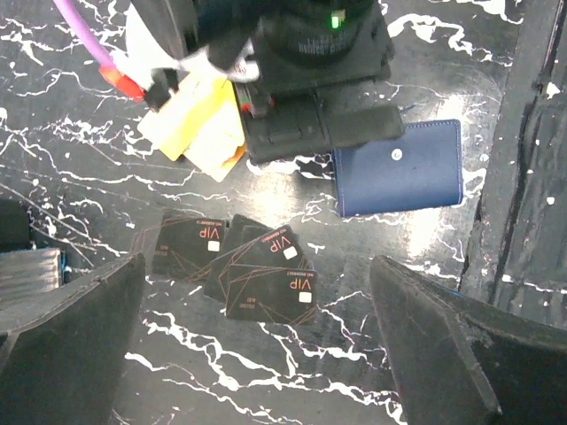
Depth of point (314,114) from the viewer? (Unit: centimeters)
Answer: 23.8
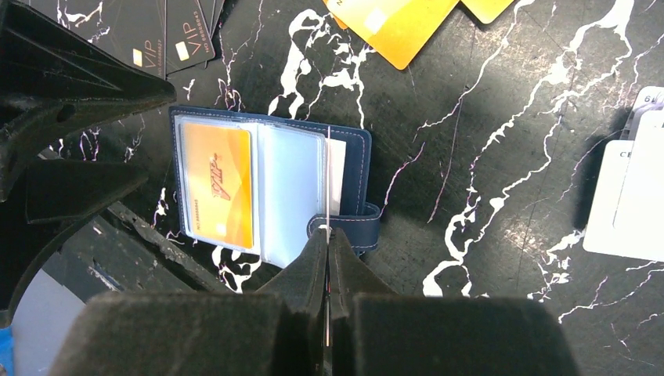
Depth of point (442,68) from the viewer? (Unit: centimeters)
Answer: 17.7
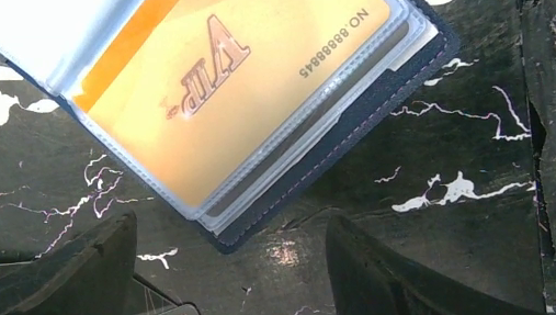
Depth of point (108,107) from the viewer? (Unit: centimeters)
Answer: 14.6
